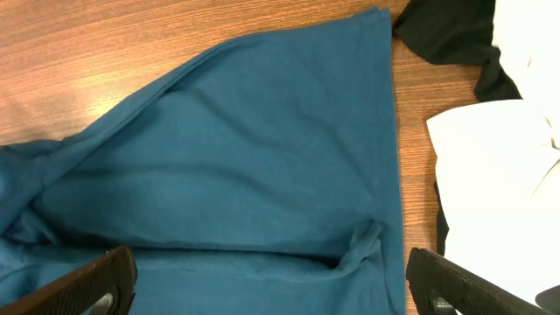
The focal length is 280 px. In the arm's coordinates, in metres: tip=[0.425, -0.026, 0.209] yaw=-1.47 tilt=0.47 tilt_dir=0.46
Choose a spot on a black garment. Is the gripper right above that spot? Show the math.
Black garment: at (444, 27)
Going straight down, the gripper lands at: (314, 191)
Gap right in the image: about 0.125 m
Gap up in the image: about 0.161 m
Image right, in the arm's axes = (cos(yaw), sin(yaw)) = (cos(-1.47), sin(-1.47)) = (0.101, -0.995)
Image up, in the arm's axes = (-sin(yaw), cos(yaw)) = (0.995, 0.101)
Move = gap right * image right + gap up * image up = 0.125 * (0.101, -0.995) + 0.161 * (0.995, 0.101) = (0.173, -0.108) m
Goal = tip + move = (0.425, -0.026) + (0.173, -0.108) = (0.598, -0.134) m
Length of the move = sqrt(0.173^2 + (-0.108)^2) = 0.204 m
Lined up (within 0.02 m)? 0.204 >= 0.02, so no
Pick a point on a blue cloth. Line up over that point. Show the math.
Blue cloth: at (230, 174)
Going straight down, the gripper lands at: (314, 191)
Gap right in the image: about -0.098 m
Gap up in the image: about 0.017 m
Image right, in the arm's axes = (cos(yaw), sin(yaw)) = (cos(-1.47), sin(-1.47)) = (0.101, -0.995)
Image up, in the arm's axes = (-sin(yaw), cos(yaw)) = (0.995, 0.101)
Move = gap right * image right + gap up * image up = -0.098 * (0.101, -0.995) + 0.017 * (0.995, 0.101) = (0.007, 0.099) m
Goal = tip + move = (0.425, -0.026) + (0.007, 0.099) = (0.432, 0.073) m
Length of the move = sqrt(0.007^2 + 0.099^2) = 0.099 m
Lined up to begin with (within 0.02 m)? 0.099 >= 0.02, so no
